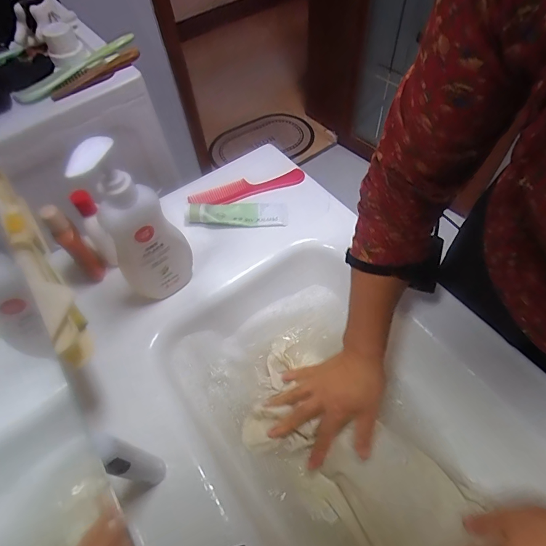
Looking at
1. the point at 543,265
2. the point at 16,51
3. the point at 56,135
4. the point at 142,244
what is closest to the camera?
the point at 543,265

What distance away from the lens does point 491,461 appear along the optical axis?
1.469 feet

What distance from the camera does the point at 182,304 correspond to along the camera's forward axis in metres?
0.54

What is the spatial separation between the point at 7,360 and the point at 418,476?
559 millimetres

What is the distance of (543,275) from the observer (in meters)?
0.36

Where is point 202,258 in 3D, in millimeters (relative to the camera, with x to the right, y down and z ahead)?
(-115, -24, 590)

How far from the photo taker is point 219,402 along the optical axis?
522 millimetres

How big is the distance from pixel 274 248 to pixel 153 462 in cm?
34.0

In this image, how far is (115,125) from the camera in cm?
59.5

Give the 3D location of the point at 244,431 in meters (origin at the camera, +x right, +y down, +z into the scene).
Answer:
(-0.039, 0.219, 0.500)

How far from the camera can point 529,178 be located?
245mm

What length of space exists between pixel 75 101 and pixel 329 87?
141.6 cm

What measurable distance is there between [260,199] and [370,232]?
27.7 cm

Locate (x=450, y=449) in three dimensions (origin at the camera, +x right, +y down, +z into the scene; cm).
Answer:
(23.1, 23.0, 47.3)

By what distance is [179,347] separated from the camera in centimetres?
52.7

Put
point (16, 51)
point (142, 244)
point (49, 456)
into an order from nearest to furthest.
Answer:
point (142, 244) < point (49, 456) < point (16, 51)

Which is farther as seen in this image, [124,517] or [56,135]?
[56,135]

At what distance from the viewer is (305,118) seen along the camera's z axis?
1.94m

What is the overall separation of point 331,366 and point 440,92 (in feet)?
1.10

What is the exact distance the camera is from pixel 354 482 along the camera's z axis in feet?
1.54

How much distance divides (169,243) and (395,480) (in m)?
0.42

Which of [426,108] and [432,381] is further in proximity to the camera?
[432,381]
